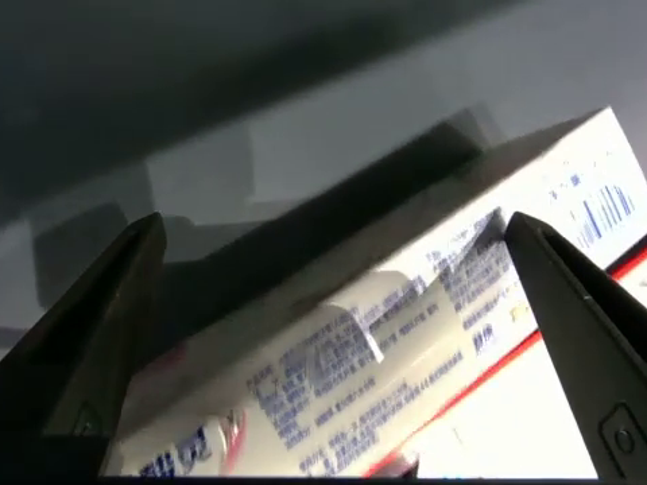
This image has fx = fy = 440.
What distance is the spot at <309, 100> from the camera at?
~16.9 centimetres
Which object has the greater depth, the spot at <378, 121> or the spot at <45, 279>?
the spot at <378, 121>
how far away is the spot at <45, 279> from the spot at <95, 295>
~6.1 centimetres
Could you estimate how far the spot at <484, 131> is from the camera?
~19.4 centimetres
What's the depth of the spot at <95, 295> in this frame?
~9.1 centimetres
